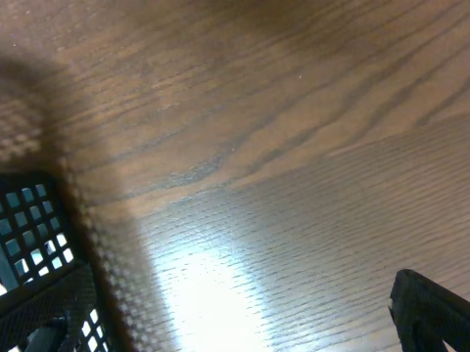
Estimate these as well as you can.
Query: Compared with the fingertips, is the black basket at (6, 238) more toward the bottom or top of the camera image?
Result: top
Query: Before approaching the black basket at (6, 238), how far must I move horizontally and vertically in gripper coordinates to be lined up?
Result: left 0.126 m, down 0.030 m
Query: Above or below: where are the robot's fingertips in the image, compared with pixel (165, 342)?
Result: above
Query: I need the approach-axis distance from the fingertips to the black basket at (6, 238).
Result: 0.067 m
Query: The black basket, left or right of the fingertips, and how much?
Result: left 0.126 m
